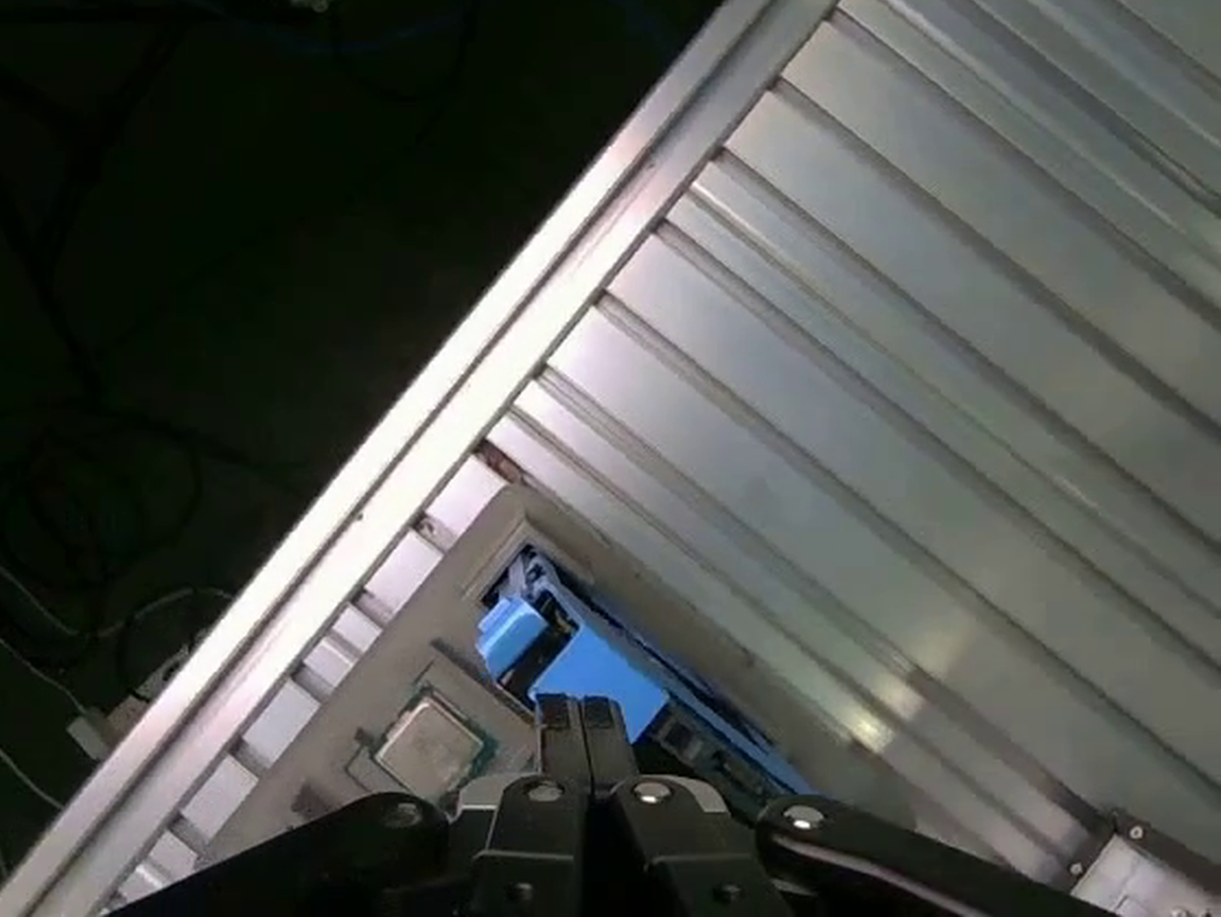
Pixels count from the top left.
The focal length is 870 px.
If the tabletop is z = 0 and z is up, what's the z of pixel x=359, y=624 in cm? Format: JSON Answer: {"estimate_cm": 0.0}
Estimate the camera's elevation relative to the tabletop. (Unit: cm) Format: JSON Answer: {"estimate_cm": 36.1}
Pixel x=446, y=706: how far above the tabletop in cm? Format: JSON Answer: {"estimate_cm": 2.0}
